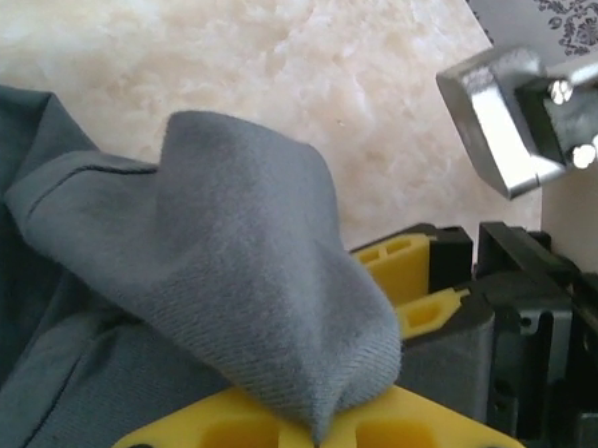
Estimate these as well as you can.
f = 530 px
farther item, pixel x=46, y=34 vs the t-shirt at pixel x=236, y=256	Pixel x=46, y=34.
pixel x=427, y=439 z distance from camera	7.1 cm.
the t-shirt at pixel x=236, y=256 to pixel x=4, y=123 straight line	17.9 cm.
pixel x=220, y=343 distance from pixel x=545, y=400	10.4 cm.
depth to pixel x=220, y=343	7.9 cm.
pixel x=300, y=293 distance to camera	8.1 cm.
